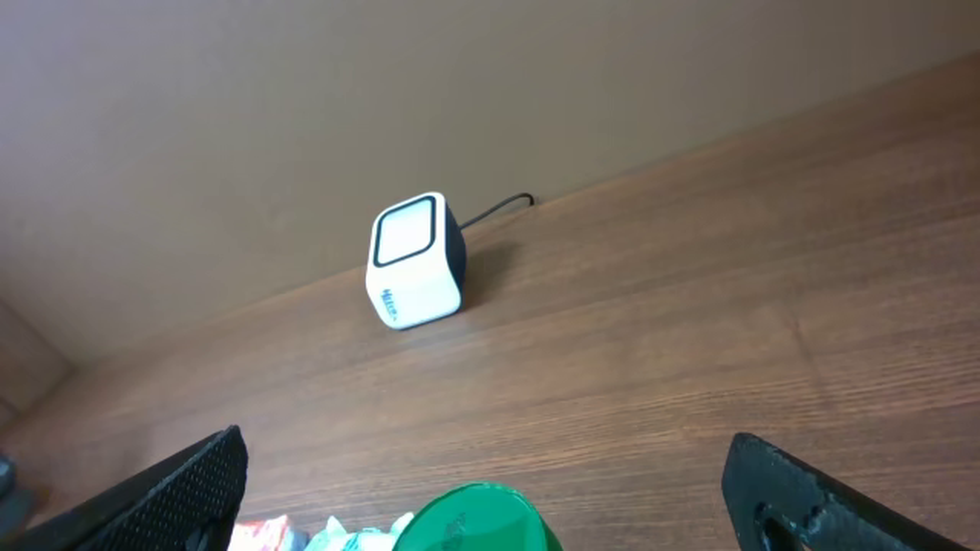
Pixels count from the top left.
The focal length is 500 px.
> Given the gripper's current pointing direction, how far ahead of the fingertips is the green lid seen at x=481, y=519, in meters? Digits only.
0.060
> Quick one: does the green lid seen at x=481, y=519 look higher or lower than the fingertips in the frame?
lower
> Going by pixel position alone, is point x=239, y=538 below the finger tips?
yes
